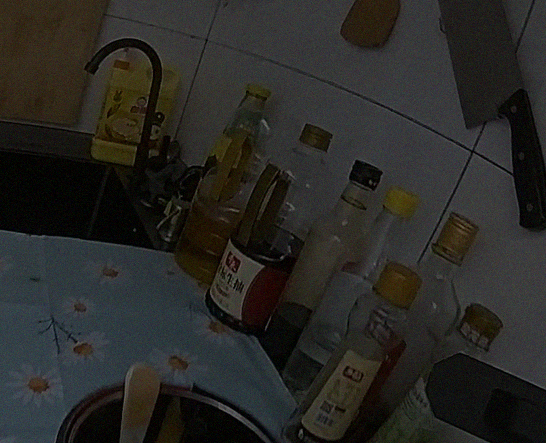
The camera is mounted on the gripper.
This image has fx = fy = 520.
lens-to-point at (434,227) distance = 0.506 m
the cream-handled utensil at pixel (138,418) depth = 0.211 m
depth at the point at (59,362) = 0.440 m
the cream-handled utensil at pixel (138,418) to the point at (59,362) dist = 0.271 m
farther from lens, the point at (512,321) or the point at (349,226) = the point at (349,226)
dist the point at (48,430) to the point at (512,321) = 0.400 m
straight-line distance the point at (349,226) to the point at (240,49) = 0.560 m
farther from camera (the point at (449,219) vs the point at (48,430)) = the point at (449,219)
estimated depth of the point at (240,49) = 0.966 m
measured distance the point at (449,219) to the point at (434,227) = 0.077 m
